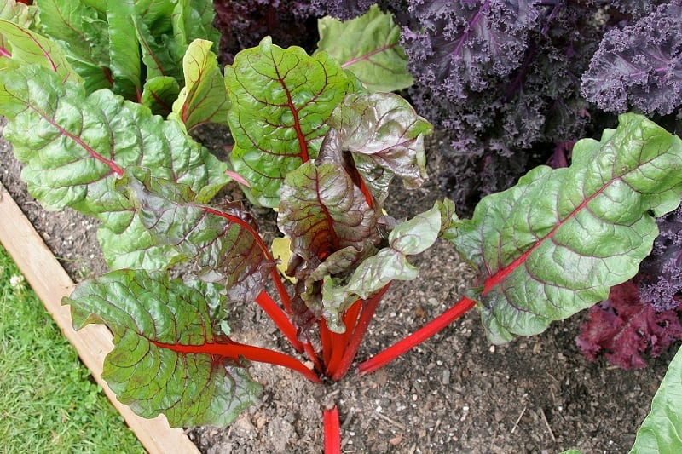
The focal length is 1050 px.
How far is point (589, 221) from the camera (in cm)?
112.1
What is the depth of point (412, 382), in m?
1.371
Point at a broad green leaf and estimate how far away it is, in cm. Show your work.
Position in the image: (166, 348)
Edge pixels: (88, 280), (236, 415)
Apparent size = √((236 - 88)² + (415 - 280)²) = 200 px
Real size ≈ 21.0 cm
Depth = focal length · real size / apparent size = 1050 · 21.0 / 200 = 110.2 cm
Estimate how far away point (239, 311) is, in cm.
145.6
